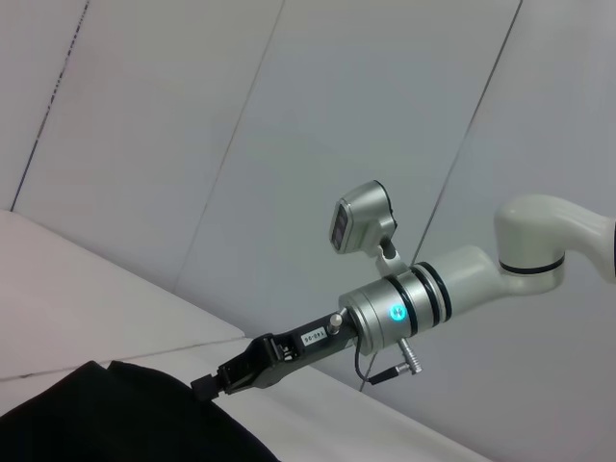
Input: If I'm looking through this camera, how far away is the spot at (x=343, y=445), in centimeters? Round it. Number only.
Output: 66
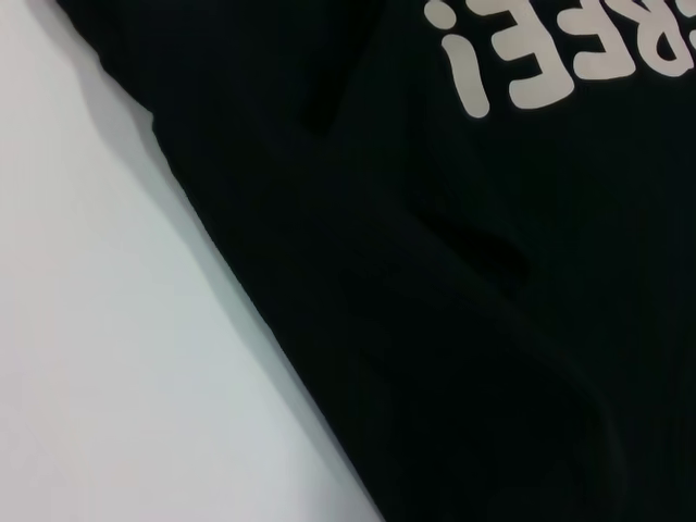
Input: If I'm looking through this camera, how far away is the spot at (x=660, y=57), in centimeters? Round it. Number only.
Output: 29
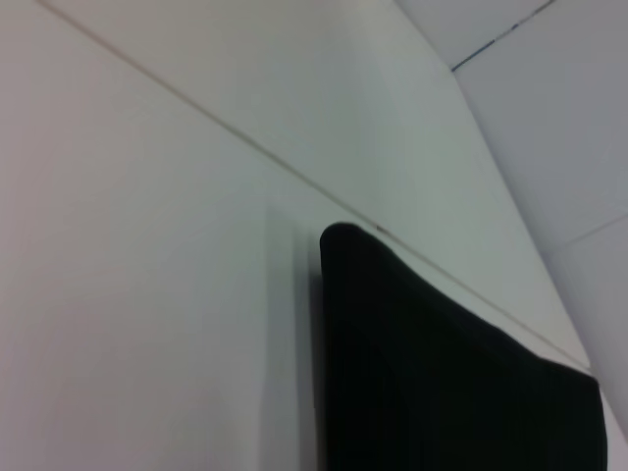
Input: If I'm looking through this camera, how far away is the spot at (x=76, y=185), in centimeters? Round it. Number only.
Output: 20
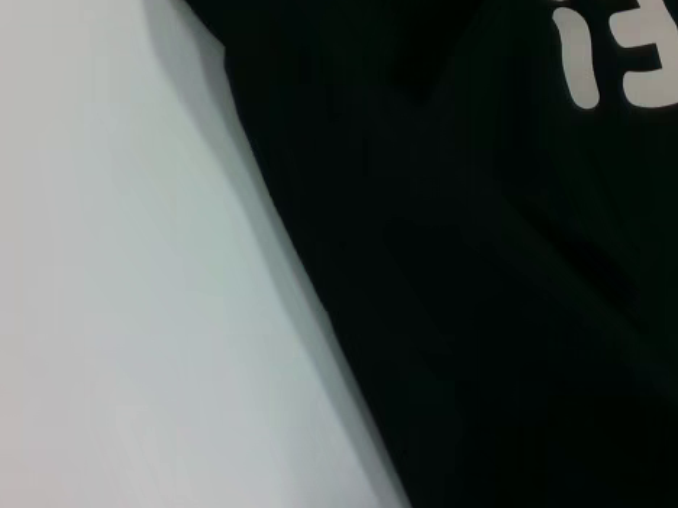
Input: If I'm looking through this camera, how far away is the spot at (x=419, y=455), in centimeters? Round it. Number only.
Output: 21
